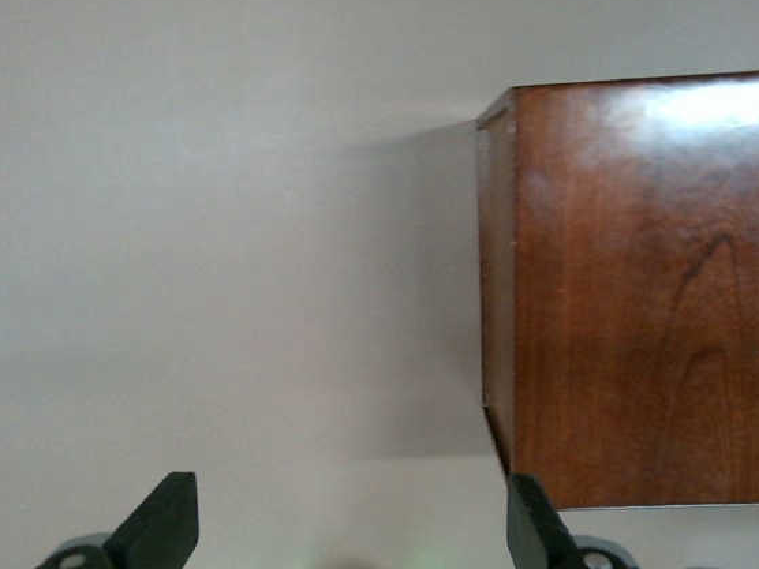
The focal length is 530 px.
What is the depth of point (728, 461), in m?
0.43
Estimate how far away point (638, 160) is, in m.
0.39
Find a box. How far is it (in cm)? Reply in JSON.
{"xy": [654, 298], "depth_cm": 40.8}
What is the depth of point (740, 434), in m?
0.43
